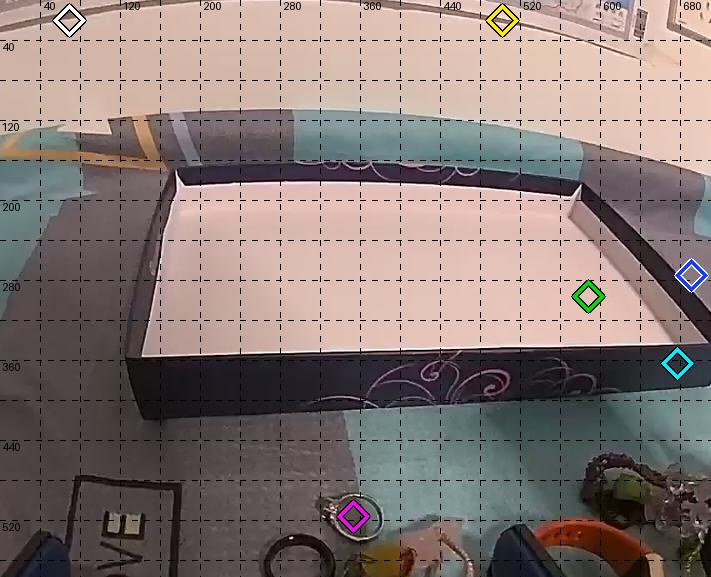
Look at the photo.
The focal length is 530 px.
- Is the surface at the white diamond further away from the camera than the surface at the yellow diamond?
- No
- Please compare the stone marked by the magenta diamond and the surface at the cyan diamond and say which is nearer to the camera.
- The stone marked by the magenta diamond
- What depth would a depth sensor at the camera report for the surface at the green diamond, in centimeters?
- 30.1 centimetres
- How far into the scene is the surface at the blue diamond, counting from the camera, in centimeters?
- 35.4 centimetres
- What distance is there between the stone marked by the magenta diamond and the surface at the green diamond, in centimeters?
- 21.0 centimetres
